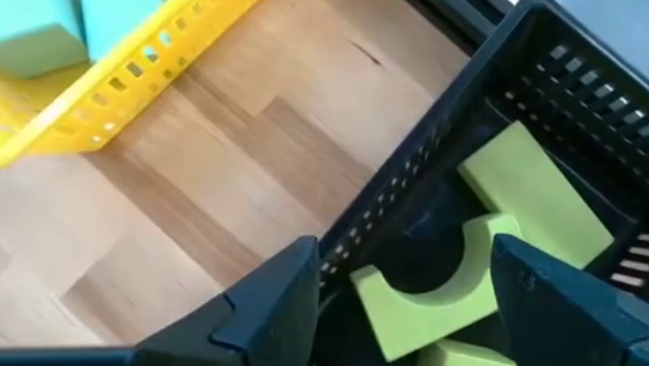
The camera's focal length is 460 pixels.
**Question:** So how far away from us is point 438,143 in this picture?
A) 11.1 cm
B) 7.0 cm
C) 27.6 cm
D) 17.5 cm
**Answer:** D

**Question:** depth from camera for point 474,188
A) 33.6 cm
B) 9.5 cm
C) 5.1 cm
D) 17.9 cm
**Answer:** D

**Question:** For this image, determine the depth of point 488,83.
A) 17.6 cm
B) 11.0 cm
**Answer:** A

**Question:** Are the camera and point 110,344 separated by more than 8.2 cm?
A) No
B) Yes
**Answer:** B

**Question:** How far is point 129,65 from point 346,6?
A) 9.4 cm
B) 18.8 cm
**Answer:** A

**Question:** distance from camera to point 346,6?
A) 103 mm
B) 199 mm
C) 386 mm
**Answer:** B

